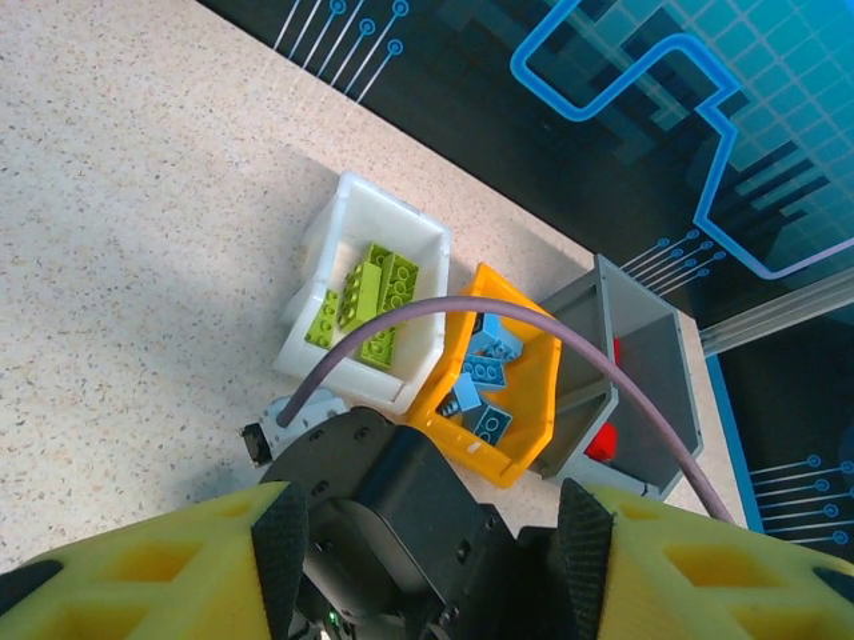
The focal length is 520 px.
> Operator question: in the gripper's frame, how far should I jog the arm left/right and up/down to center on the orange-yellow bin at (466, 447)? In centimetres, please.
2.8 cm right; 23.8 cm down
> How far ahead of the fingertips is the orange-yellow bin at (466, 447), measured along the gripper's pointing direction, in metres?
0.293 m
